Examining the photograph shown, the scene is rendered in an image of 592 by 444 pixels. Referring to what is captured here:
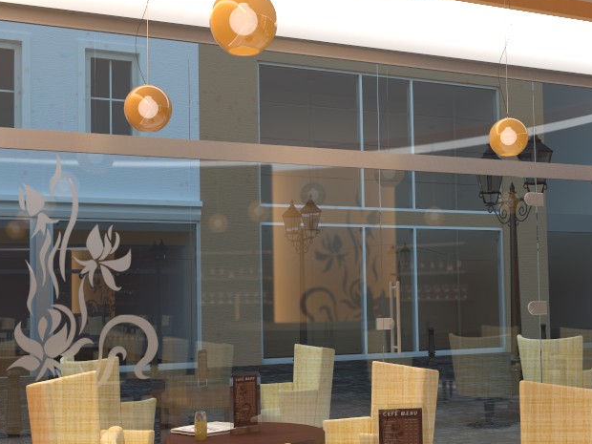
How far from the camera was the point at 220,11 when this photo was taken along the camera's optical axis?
3.67m

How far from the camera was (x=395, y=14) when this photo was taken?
23.7 ft

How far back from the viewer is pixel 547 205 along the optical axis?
7798 mm

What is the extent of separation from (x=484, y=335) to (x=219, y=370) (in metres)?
2.46

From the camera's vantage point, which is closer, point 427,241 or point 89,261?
point 89,261

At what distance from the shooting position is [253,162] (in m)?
6.69

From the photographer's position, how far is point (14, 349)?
5.87 m

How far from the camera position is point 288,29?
6.82 metres

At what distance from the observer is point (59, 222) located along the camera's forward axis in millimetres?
6066

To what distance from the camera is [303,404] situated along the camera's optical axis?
21.9ft

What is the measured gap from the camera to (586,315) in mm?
7865

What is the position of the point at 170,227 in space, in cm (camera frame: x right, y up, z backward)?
(-94, -4, -638)

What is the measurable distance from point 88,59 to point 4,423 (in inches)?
104

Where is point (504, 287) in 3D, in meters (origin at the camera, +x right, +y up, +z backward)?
(1.87, -0.59, -7.52)

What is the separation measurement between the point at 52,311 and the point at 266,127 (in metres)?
2.17

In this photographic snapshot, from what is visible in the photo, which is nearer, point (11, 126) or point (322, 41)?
point (11, 126)

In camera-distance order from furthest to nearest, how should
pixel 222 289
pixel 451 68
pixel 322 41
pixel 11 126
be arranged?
pixel 451 68
pixel 322 41
pixel 222 289
pixel 11 126

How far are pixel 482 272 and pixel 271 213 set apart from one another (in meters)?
2.05

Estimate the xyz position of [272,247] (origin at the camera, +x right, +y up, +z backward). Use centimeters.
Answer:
(-18, -20, -669)

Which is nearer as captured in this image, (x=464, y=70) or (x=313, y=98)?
(x=313, y=98)

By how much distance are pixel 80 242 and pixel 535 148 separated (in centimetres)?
419

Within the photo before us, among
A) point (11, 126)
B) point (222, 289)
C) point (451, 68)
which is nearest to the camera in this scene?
point (11, 126)

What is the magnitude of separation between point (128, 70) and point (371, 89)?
204 cm
